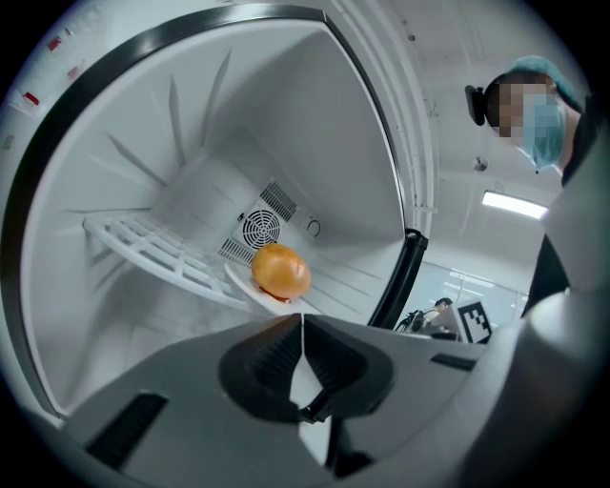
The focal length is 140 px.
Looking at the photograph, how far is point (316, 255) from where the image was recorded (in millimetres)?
393

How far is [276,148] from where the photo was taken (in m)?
0.241

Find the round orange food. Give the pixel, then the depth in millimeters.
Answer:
[280,272], 152 millimeters

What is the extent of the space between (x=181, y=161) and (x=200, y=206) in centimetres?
8.1

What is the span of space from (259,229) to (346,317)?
25.1cm

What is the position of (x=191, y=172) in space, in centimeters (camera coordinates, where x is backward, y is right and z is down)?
(-17.9, -18.2, -11.4)

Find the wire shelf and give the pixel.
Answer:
[143,250]

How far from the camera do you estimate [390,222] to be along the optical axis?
0.857 feet

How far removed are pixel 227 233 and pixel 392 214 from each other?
307mm

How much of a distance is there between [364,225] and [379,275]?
0.389 feet

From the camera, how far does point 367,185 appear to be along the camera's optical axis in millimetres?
218

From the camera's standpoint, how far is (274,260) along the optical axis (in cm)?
15.2

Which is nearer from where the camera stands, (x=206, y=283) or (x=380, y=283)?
(x=206, y=283)

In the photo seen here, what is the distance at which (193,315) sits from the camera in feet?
0.725

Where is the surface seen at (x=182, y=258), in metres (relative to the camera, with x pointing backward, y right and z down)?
(-0.108, -0.112, 0.014)

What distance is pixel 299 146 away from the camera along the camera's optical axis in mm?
216

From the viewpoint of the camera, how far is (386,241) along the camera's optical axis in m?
0.301

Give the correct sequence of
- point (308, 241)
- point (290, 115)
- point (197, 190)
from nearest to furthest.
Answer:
1. point (290, 115)
2. point (197, 190)
3. point (308, 241)

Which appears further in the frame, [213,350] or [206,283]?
[206,283]
